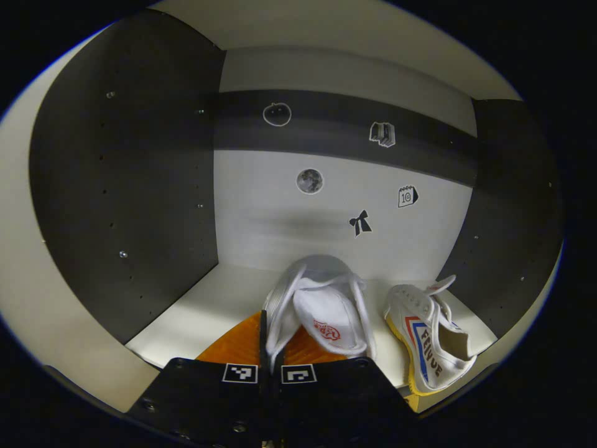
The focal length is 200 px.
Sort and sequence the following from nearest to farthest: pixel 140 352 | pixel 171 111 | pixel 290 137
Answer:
pixel 140 352 < pixel 171 111 < pixel 290 137

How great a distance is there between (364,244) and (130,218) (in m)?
0.34

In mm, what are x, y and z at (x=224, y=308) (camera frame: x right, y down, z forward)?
(-94, 126, 224)

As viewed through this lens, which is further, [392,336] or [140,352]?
[392,336]

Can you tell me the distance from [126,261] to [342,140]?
0.31 meters

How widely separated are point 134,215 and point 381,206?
0.33 m

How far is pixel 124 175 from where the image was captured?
110 mm

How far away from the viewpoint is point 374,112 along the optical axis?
0.24 meters

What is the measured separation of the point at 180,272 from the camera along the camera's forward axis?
8.77 inches

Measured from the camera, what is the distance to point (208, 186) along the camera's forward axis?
289 millimetres

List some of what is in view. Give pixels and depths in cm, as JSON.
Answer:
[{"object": "shelf", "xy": [204, 311], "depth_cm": 20.8}]

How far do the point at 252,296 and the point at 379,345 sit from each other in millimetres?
192

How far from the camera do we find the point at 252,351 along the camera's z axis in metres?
0.08

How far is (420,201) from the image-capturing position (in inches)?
11.39

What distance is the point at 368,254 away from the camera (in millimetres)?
341

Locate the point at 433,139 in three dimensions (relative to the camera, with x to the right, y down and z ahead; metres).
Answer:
(0.225, -0.154, 0.241)

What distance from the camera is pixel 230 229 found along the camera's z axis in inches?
13.57

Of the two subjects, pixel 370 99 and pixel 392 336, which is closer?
pixel 392 336
